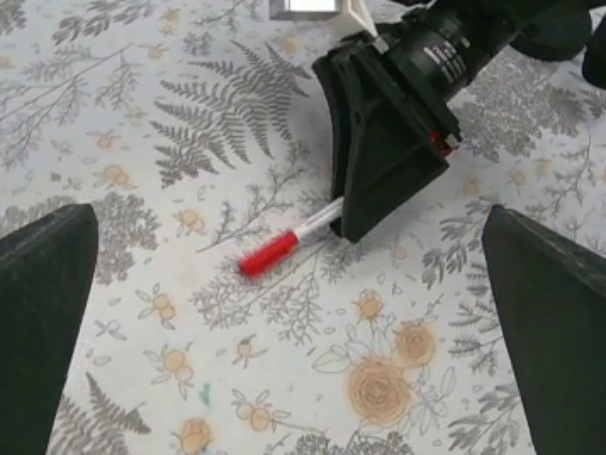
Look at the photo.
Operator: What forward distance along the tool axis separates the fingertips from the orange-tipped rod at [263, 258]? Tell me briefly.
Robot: About 13.6 cm.
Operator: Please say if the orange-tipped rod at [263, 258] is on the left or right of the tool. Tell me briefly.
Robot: Left, that's it.
